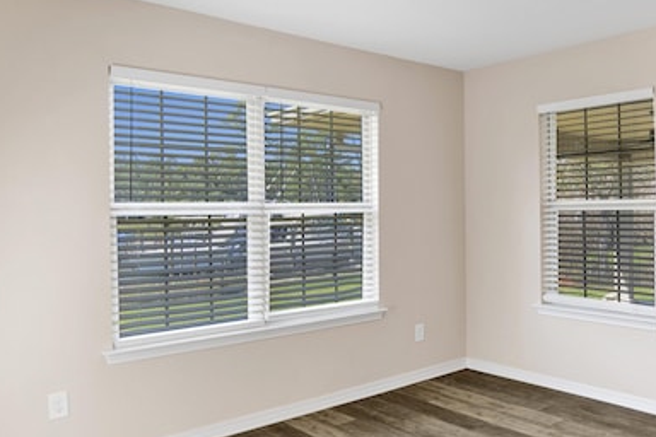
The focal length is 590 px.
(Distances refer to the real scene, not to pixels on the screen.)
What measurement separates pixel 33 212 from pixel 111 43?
3.19 feet

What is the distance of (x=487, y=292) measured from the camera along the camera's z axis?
15.6 ft

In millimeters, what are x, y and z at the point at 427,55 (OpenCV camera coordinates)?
(762, -1234, 4395)

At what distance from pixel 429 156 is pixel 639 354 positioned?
83.8 inches

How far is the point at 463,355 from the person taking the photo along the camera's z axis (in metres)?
4.93

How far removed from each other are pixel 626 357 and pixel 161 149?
3.22m

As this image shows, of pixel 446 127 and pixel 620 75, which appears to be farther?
pixel 446 127

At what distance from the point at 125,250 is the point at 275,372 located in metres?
1.21

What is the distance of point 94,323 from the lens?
130 inches

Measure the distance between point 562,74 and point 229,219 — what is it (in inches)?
101

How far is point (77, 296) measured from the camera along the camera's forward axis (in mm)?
3252

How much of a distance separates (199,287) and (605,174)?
2.80m

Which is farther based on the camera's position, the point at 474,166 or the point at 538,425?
the point at 474,166

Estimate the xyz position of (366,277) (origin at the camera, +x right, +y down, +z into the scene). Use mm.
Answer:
(297, 438, 4395)

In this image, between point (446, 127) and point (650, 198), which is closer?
point (650, 198)

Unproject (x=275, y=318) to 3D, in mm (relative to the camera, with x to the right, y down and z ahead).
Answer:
(-317, 640, 3883)

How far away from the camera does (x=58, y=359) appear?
3193 millimetres

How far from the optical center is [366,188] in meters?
4.37

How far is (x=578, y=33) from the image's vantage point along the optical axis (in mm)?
3717

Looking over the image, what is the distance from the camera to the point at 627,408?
12.1 feet

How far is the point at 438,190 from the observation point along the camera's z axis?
4.72 metres
